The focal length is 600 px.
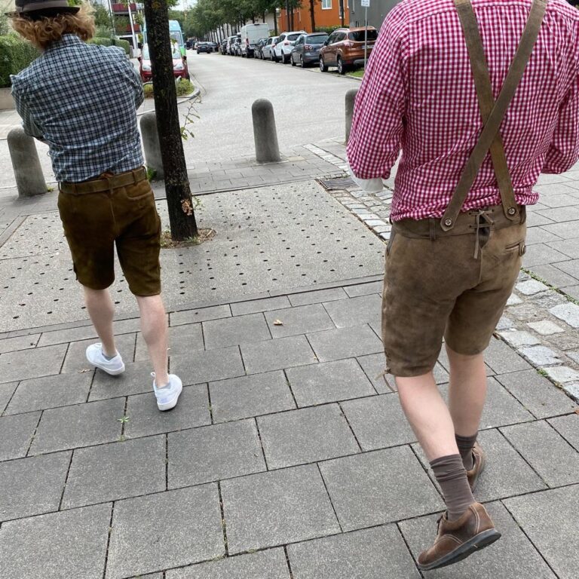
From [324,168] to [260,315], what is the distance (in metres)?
4.70

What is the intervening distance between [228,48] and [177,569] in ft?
212

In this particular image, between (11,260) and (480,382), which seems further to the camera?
(11,260)

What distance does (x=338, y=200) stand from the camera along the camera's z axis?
6770mm

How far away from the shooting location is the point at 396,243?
1924 millimetres

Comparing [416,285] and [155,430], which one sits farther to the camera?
[155,430]

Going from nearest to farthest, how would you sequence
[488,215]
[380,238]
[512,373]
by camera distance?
[488,215] → [512,373] → [380,238]

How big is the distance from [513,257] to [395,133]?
0.54 m

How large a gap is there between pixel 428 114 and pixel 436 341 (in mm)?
737

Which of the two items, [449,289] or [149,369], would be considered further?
[149,369]

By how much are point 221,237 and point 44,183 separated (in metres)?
3.63

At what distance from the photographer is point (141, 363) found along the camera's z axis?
11.8 feet

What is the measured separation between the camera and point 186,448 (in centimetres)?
279

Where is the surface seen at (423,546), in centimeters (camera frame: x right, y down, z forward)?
(48, 92, 217)

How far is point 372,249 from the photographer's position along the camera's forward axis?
17.1 feet

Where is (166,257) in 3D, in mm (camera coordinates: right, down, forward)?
(-1107, -289, 5453)

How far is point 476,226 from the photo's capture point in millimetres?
1799

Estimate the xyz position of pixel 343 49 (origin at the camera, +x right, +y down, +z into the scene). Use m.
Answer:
(2.14, -9.53, 23.97)

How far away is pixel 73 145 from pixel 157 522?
1.68 m

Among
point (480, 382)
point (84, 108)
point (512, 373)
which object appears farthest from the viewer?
point (512, 373)

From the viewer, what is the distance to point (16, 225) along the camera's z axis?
6715mm

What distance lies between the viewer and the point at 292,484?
2512 mm

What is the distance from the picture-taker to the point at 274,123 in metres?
8.86
